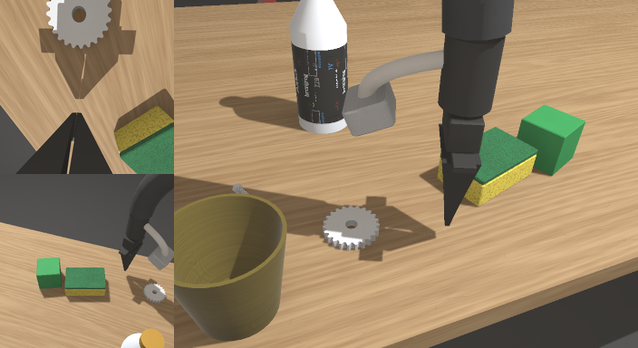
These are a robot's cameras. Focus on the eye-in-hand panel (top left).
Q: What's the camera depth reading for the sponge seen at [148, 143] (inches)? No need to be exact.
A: 4 inches
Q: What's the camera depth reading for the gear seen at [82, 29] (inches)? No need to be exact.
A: 4 inches
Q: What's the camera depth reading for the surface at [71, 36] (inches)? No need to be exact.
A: 4 inches
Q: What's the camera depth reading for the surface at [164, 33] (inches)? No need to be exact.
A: 4 inches
